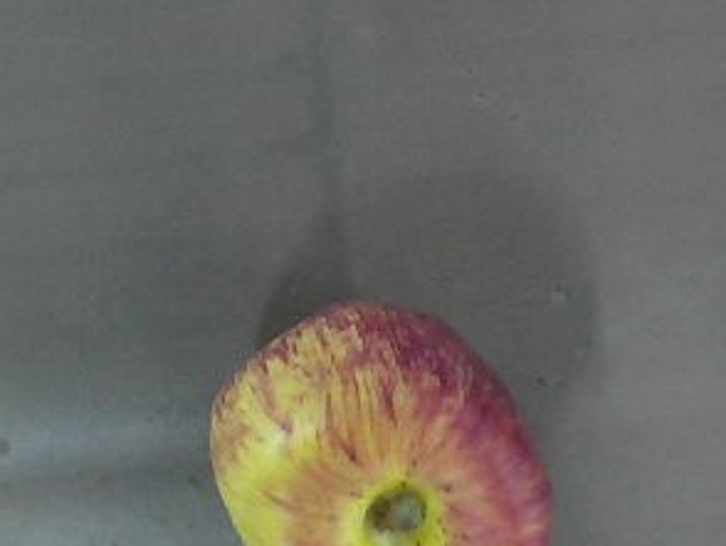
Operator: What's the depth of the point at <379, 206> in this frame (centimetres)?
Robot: It's 27.1 cm away.
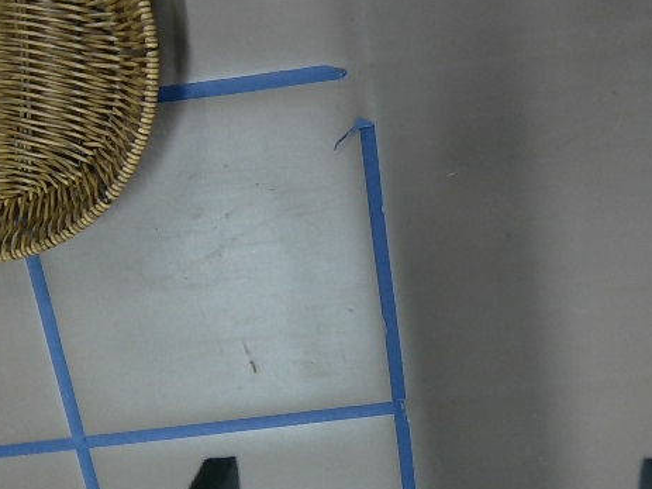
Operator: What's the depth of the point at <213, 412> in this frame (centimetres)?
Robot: It's 48.3 cm away.
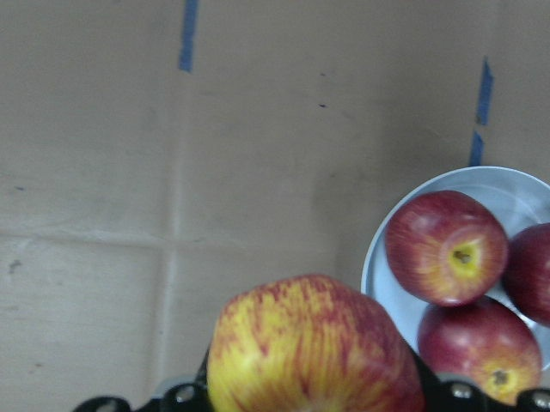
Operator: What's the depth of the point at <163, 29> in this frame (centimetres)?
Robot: It's 29.7 cm away.
